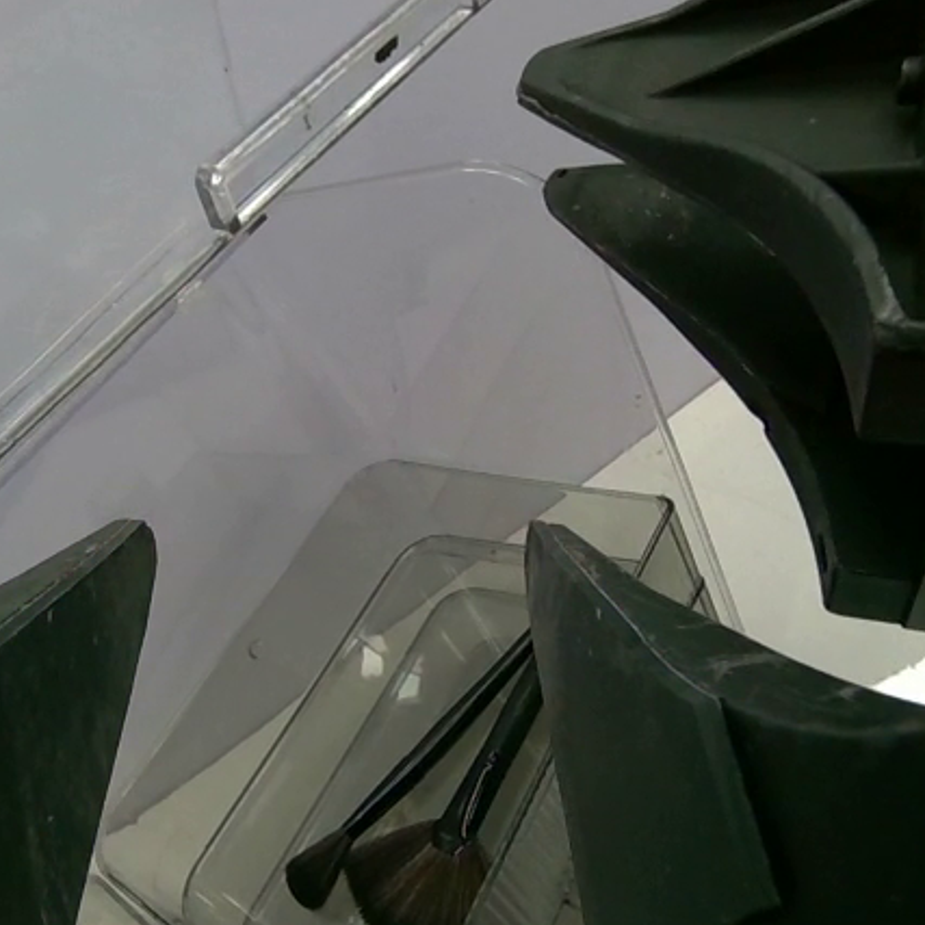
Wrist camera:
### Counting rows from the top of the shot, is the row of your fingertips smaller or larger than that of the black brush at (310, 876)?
smaller

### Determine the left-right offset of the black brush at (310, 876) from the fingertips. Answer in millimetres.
17 to the left

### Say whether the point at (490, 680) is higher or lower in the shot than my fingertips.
lower

